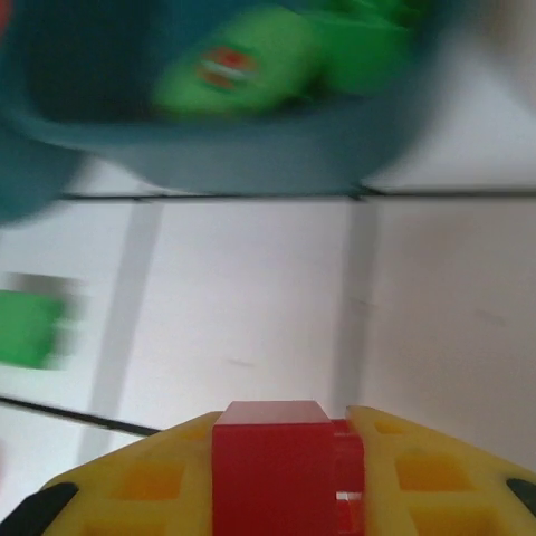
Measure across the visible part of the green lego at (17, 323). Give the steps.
Real size ≈ 3.1 cm
Edges: (9, 365), (24, 292)
Size in pixels = √((24 - 9)² + (365 - 292)²) = 75 px
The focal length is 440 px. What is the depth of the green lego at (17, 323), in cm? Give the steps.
Distance = focal length · real size / size in pixels = 440 · 3.1 / 75 = 18.2 cm
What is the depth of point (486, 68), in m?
0.166
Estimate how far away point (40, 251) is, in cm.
21.9
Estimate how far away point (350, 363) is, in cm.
15.4
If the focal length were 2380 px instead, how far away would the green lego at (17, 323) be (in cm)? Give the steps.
Distance = focal length · real size / size in pixels = 2380 · 3.1 / 75 = 98.4 cm
